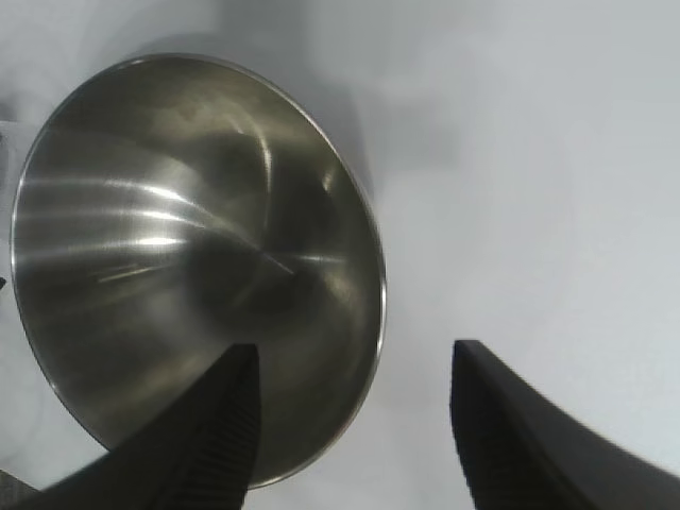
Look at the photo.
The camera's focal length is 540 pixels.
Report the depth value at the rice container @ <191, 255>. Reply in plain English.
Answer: Depth: 0.336 m.
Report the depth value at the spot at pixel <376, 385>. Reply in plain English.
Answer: Depth: 0.315 m.
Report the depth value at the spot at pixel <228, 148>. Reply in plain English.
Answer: Depth: 0.322 m.
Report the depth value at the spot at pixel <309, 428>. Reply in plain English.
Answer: Depth: 0.262 m.
